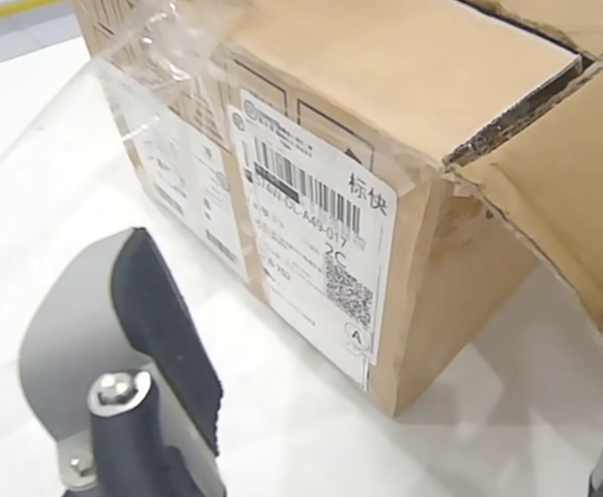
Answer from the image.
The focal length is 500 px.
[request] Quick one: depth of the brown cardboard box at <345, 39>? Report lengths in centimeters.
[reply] 16.8 cm
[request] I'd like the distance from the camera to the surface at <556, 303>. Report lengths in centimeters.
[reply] 27.8 cm
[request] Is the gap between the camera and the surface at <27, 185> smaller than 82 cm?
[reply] Yes
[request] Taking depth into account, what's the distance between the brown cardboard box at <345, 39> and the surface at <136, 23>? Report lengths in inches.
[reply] 3.7 in
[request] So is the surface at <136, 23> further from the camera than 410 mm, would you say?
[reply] No
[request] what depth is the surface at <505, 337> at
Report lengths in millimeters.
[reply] 267 mm
